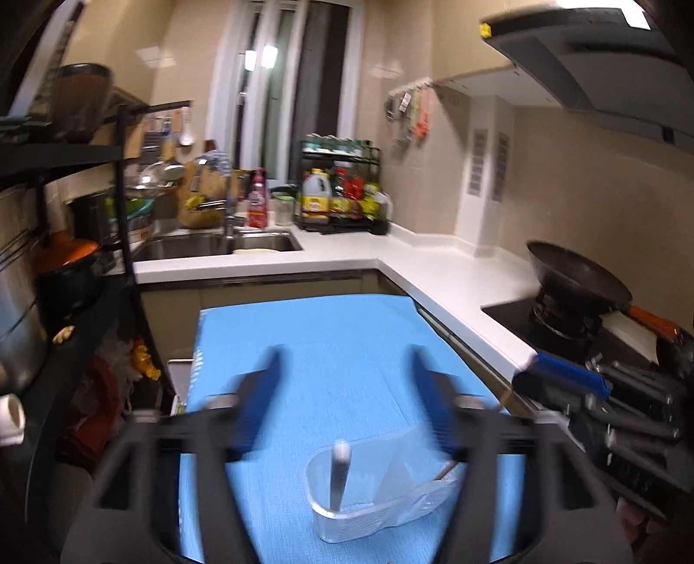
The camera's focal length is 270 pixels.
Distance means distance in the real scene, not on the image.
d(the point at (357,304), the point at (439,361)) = 25.5 cm
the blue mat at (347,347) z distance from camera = 51.7 cm
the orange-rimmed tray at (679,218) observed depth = Not found
